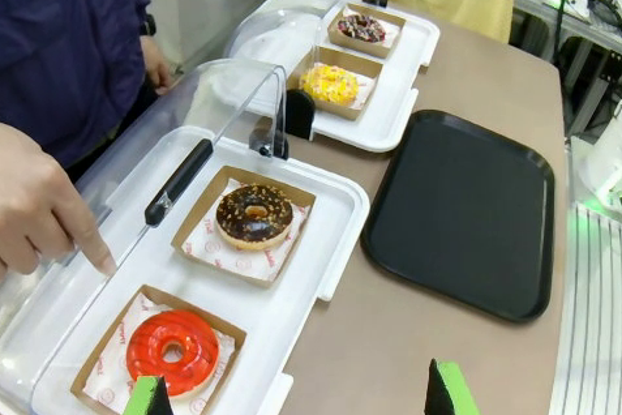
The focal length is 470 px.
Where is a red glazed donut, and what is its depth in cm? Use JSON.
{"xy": [179, 329], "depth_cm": 47.3}
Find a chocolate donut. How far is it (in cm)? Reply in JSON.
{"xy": [254, 214], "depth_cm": 57.4}
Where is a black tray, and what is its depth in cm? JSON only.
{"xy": [460, 223], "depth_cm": 61.4}
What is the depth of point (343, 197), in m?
0.62
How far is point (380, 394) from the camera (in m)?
0.47
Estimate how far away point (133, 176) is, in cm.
61.8
